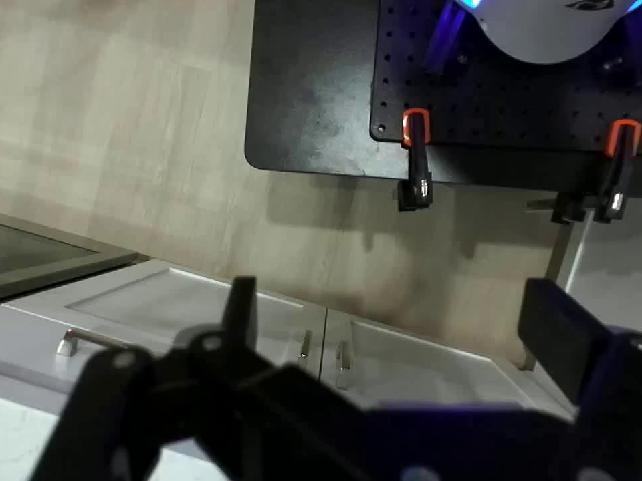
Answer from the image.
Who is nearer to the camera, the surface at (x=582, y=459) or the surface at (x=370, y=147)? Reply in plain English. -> The surface at (x=582, y=459) is closest.
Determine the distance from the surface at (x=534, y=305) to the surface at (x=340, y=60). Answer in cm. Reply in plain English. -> That's roughly 46.8 cm.
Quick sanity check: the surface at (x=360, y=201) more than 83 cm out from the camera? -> yep
